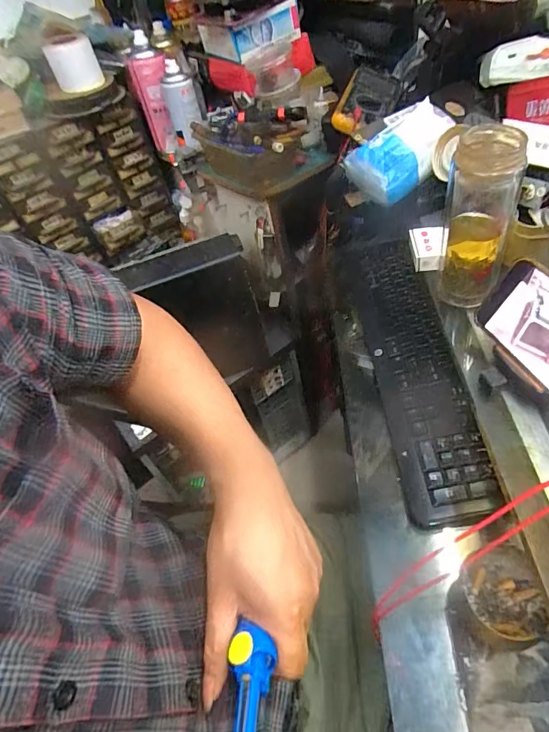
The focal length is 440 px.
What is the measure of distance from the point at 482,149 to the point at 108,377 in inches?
14.72

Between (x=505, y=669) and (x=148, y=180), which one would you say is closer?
(x=505, y=669)

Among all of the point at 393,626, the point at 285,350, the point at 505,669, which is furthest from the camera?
the point at 285,350

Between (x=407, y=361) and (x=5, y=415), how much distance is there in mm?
449

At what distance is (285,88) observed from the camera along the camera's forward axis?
68.7cm

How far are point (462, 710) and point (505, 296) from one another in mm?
356

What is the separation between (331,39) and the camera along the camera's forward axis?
771mm

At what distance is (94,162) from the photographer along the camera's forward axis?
0.810m

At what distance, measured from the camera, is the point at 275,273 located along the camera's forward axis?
836 mm

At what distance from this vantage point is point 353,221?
2.409 feet

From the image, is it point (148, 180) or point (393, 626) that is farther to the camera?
point (148, 180)

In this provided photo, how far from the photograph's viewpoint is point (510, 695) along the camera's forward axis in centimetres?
36.9

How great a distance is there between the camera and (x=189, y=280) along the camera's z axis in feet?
2.469

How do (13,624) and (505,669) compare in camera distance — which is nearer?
(13,624)

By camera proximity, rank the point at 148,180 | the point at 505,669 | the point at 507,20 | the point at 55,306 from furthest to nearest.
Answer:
the point at 148,180, the point at 507,20, the point at 505,669, the point at 55,306

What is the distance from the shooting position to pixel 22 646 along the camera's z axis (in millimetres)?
237

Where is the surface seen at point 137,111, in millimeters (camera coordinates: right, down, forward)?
(-243, -472, 812)

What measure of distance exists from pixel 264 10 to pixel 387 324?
1.739 ft

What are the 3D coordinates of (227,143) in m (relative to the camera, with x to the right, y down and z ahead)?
(-0.067, -0.351, 0.677)

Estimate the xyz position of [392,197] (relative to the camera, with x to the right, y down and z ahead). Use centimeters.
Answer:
(15.7, -22.3, 55.1)

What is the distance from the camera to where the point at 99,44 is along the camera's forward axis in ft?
2.437

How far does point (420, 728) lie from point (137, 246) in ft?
2.874

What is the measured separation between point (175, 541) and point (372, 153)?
0.473m
